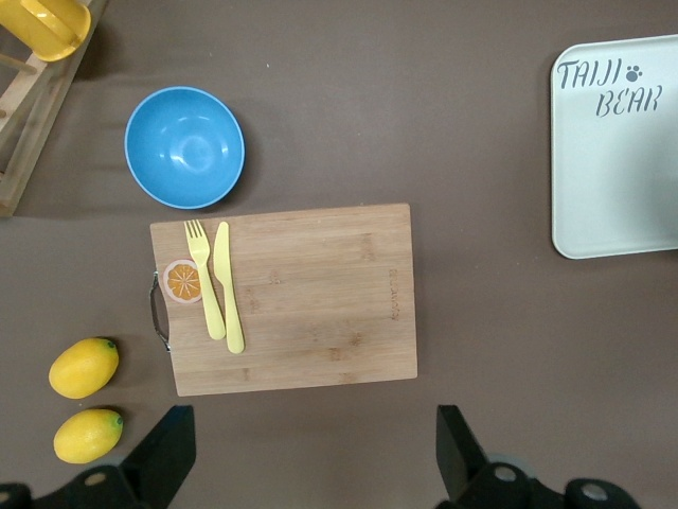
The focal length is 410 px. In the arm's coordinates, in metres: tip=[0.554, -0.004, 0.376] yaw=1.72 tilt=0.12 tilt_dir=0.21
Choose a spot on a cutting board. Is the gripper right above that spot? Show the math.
Cutting board: pixel (323, 280)
Going straight down, the gripper lands at: (331, 248)
Error right in the picture ≈ -0.011 m
Error up in the picture ≈ -0.042 m
Picture right, in the arm's axes = (cos(yaw), sin(yaw)) = (cos(1.72), sin(1.72)) = (-0.149, 0.989)
Picture up, in the arm's axes = (-sin(yaw), cos(yaw)) = (-0.989, -0.149)
Move = error right × picture right + error up × picture up = -0.011 × (-0.149, 0.989) + (-0.042) × (-0.989, -0.149) = (0.043, -0.005) m
New position = tip + move = (0.554, -0.004) + (0.043, -0.005) = (0.597, -0.009) m
Length of the move = √(0.043² + (-0.005)²) = 0.043 m
Lined up (within 0.02 m)? 0.043 ≥ 0.02, so no
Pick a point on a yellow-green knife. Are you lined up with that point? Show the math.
Yellow-green knife: pixel (222, 244)
Going straight down, the gripper lands at: (331, 248)
Error right in the picture ≈ -0.137 m
Error up in the picture ≈ 0.009 m
Picture right, in the arm's axes = (cos(yaw), sin(yaw)) = (cos(1.72), sin(1.72)) = (-0.149, 0.989)
Picture up, in the arm's axes = (-sin(yaw), cos(yaw)) = (-0.989, -0.149)
Move = error right × picture right + error up × picture up = -0.137 × (-0.149, 0.989) + 0.009 × (-0.989, -0.149) = (0.012, -0.137) m
New position = tip + move = (0.554, -0.004) + (0.012, -0.137) = (0.566, -0.141) m
Length of the move = √(0.012² + (-0.137)²) = 0.138 m
Lined up (within 0.02 m)? 0.138 ≥ 0.02, so no
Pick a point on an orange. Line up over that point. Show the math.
Orange: pixel (180, 278)
Going straight down, the gripper lands at: (331, 248)
Error right in the picture ≈ -0.195 m
Error up in the picture ≈ -0.032 m
Picture right, in the arm's axes = (cos(yaw), sin(yaw)) = (cos(1.72), sin(1.72)) = (-0.149, 0.989)
Picture up, in the arm's axes = (-sin(yaw), cos(yaw)) = (-0.989, -0.149)
Move = error right × picture right + error up × picture up = -0.195 × (-0.149, 0.989) + (-0.032) × (-0.989, -0.149) = (0.061, -0.188) m
New position = tip + move = (0.554, -0.004) + (0.061, -0.188) = (0.615, -0.192) m
Length of the move = √(0.061² + (-0.188)²) = 0.198 m
Already lined up (within 0.02 m)? 0.198 ≥ 0.02, so no
